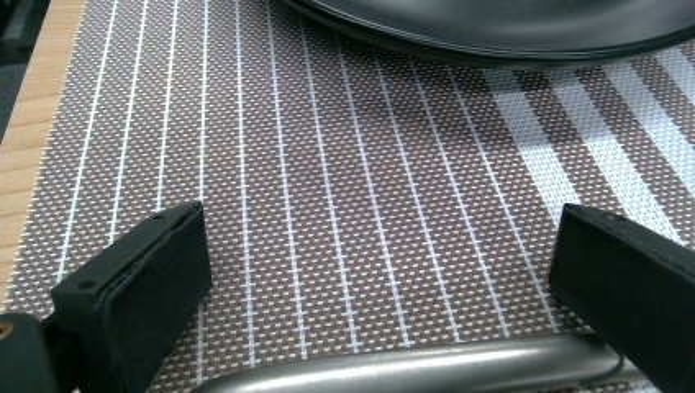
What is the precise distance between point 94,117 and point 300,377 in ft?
0.365

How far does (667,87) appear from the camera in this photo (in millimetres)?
127

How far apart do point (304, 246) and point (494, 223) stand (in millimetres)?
55

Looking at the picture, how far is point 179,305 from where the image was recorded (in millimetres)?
72

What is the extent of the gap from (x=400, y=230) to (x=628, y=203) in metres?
0.070

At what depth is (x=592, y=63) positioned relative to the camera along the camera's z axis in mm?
97

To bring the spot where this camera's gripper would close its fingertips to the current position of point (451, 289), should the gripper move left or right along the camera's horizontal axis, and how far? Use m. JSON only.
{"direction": "right", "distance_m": 0.018}

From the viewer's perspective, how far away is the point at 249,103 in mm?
124

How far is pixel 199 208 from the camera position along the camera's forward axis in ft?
0.267

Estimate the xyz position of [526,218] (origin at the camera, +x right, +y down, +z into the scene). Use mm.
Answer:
(53, 7, 104)

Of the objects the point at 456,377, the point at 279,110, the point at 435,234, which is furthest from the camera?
the point at 279,110

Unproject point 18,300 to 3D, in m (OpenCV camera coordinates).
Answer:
(-0.087, 0.028, 0.093)

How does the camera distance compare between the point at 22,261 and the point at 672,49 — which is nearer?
the point at 22,261

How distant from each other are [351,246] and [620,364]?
6.9 cm

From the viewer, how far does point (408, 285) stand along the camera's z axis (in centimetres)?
9.5

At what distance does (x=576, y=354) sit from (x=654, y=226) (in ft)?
0.162

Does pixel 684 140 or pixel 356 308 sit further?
pixel 684 140

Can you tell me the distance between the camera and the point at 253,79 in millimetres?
129

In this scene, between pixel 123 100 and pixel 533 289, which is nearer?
pixel 533 289

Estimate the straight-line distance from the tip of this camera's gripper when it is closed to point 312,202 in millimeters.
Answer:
22

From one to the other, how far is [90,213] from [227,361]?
0.061m

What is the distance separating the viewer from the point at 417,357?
0.269 ft

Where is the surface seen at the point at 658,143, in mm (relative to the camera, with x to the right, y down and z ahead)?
(103, -17, 116)

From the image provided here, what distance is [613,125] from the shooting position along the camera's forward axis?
0.119 m

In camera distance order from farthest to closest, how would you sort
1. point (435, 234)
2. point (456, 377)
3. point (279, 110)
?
point (279, 110) > point (435, 234) > point (456, 377)

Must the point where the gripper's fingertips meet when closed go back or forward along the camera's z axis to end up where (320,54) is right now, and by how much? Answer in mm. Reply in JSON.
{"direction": "forward", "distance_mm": 22}

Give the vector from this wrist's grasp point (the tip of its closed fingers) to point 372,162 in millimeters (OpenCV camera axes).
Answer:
(-2, -17, 0)
